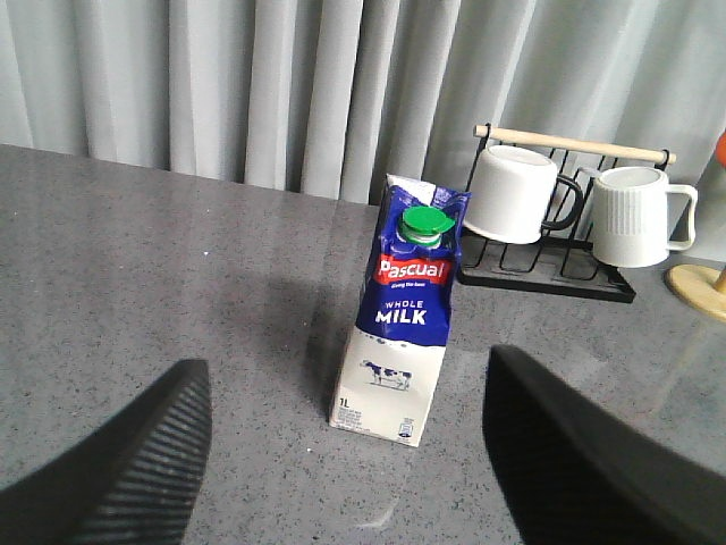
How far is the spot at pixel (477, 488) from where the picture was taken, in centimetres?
43.0 centimetres.
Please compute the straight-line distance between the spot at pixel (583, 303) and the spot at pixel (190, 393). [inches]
26.0 inches.
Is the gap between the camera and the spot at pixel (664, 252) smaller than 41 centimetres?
No.
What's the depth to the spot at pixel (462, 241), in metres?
0.759 metres.
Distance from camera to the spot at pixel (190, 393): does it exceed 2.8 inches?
Yes.
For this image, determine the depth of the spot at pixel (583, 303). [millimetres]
688 millimetres.
